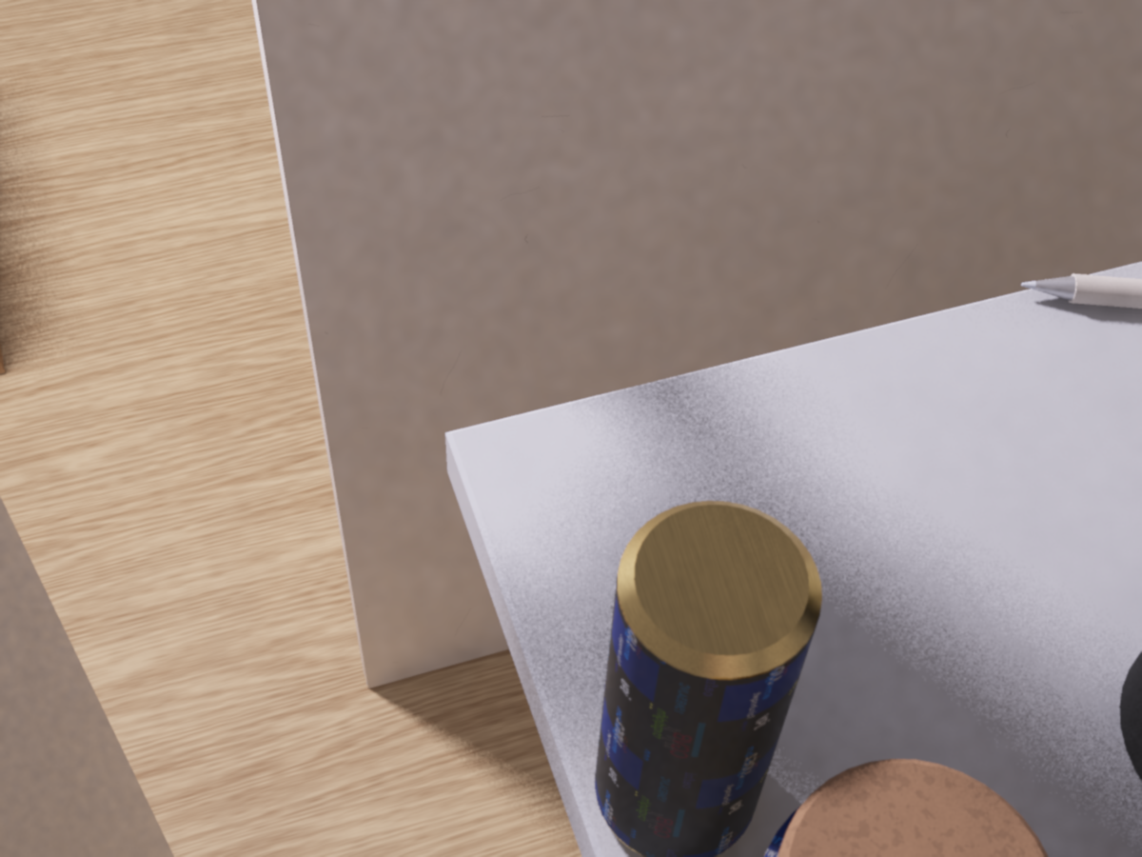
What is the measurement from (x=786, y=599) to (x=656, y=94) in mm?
639

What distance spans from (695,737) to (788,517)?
0.172 m

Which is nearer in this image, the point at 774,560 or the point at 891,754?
the point at 774,560

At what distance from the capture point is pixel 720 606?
1.235 feet

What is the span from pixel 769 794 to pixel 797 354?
19.0cm

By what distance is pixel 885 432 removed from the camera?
58.0cm

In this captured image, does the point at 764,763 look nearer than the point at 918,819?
No

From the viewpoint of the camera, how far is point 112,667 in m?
1.462

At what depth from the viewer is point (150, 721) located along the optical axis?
1.429m

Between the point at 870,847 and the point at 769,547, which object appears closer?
the point at 870,847

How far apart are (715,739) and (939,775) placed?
0.059m

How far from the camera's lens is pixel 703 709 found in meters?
0.383

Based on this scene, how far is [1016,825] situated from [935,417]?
24.5cm

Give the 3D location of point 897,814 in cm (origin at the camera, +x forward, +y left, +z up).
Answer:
(36.6, -8.0, -9.5)

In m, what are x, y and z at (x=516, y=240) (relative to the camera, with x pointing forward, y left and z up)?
(1.026, 0.038, 0.129)

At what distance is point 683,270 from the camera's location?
1112mm

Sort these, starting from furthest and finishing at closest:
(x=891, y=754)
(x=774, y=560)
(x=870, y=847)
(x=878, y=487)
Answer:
(x=878, y=487), (x=891, y=754), (x=774, y=560), (x=870, y=847)

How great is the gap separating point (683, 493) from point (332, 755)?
3.085ft

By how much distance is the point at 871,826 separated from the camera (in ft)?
1.194

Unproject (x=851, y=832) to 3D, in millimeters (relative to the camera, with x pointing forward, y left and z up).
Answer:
(363, -68, -98)

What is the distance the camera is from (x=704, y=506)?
0.395 metres

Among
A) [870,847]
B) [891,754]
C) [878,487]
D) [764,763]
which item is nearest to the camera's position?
[870,847]

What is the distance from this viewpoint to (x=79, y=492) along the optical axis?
158.4 cm
